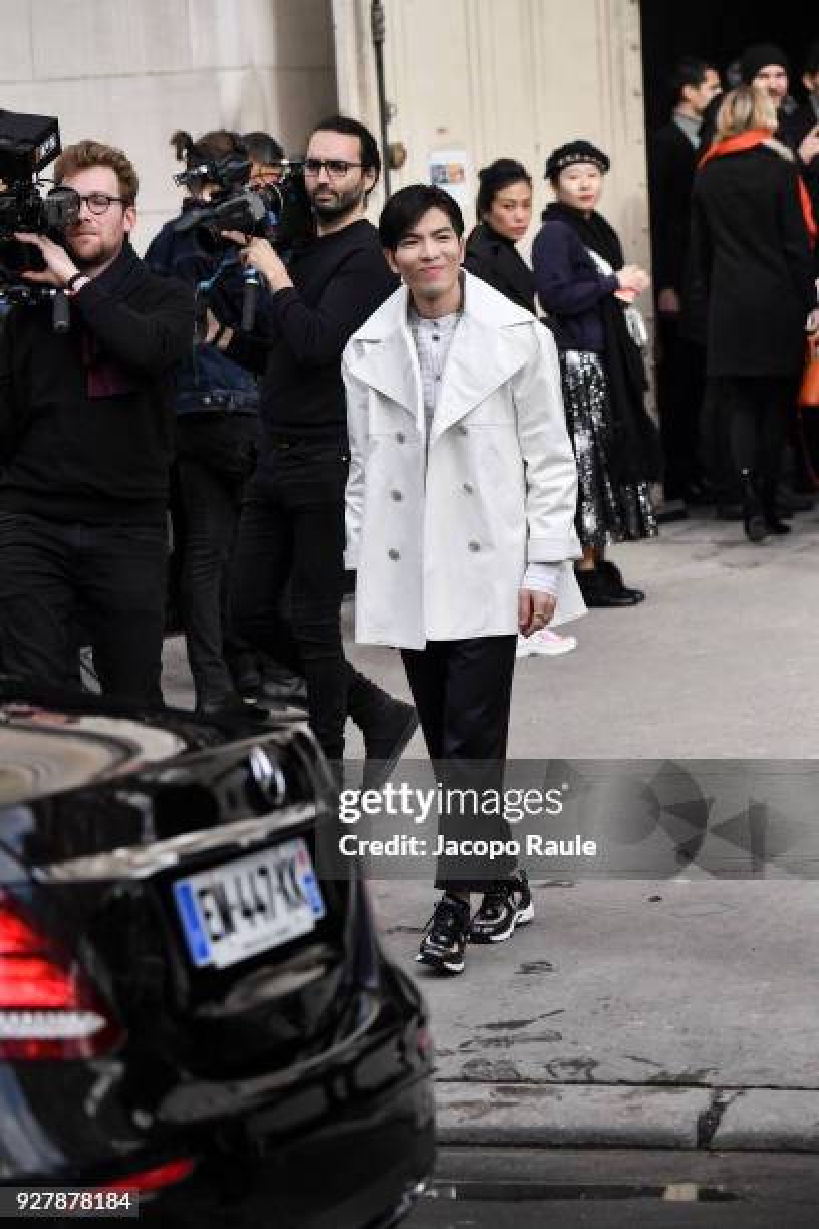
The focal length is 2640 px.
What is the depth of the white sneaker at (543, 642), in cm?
1042.2
